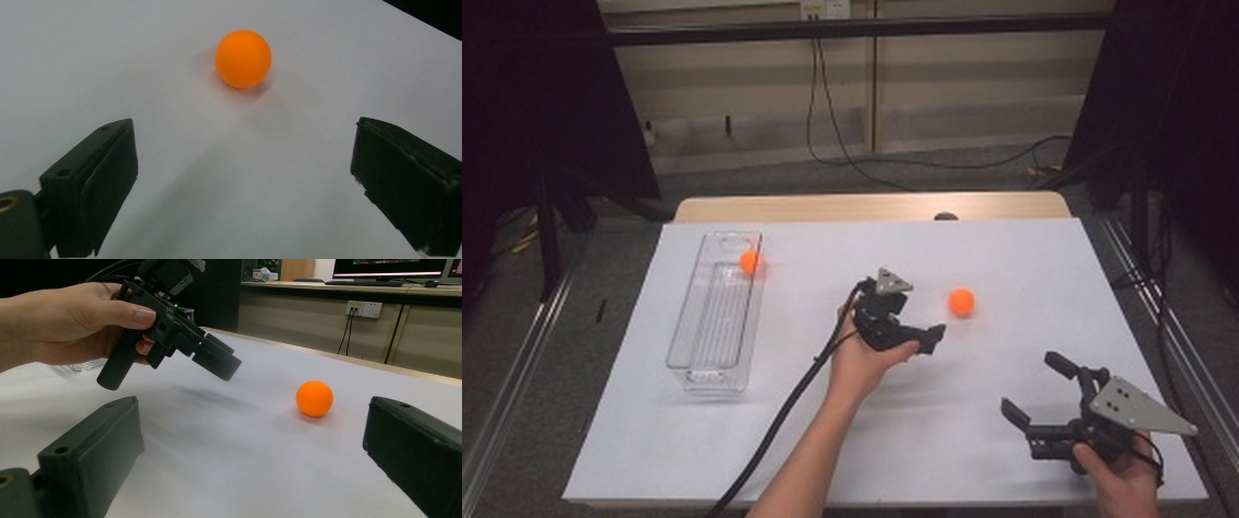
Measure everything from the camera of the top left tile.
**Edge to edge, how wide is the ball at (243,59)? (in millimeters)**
39 mm

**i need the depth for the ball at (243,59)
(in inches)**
6.6 in

